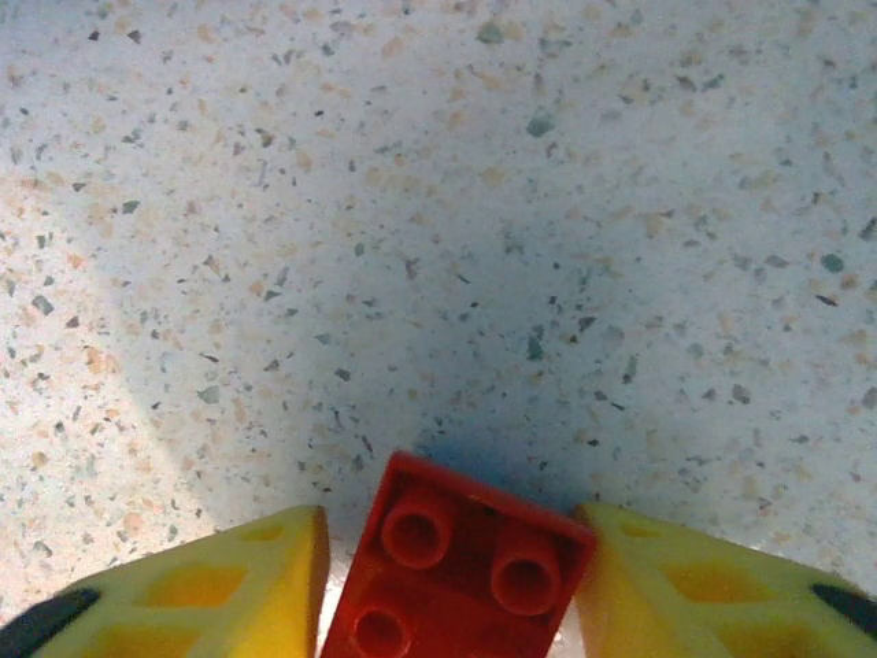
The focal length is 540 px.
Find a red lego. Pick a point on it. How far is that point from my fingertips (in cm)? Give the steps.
Where the fingertips would meet: at (448, 533), depth ~ 9.3 cm
Red lego: at (467, 572), depth ~ 8.6 cm
Ahead = object depth - fingertip depth = 8.6 - 9.3 = -0.7 cm
Right of the fingertips ~ 0.3 cm
Down from the fingertips ~ 0.4 cm
Distance = sqrt(ahead**2 + right**2 + down**2) = sqrt((-0.7)**2 + 0.3**2 + 0.4**2) = 0.9 cm
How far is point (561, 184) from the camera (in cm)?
8.9
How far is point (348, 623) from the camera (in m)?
0.09
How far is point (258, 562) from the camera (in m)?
0.07
